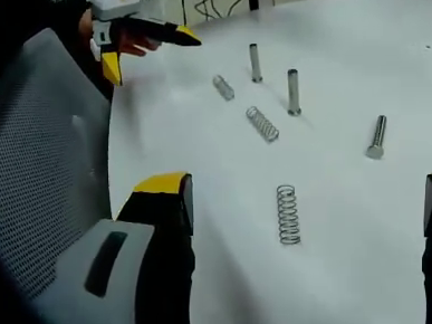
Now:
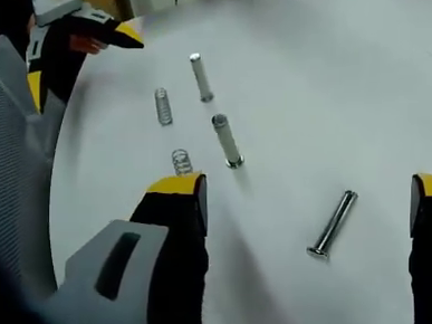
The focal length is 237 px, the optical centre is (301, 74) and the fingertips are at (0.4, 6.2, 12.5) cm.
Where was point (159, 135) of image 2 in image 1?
[224, 108]
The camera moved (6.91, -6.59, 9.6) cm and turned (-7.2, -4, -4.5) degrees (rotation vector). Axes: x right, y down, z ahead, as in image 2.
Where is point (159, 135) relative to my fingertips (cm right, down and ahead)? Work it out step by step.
In image 1: (224, 108)
Lens distortion: too large to triangulate
Depth ≈ 20.9 cm
Right of the camera ≈ -14.8 cm
Down from the camera ≈ 6.4 cm
Offset = (right, down, depth) - fingertips = (-14.8, 6.4, 20.9) - (0.4, 6.2, 12.5) = (-15.2, 0.2, 8.4) cm
Is that point where the fingertips would close? no
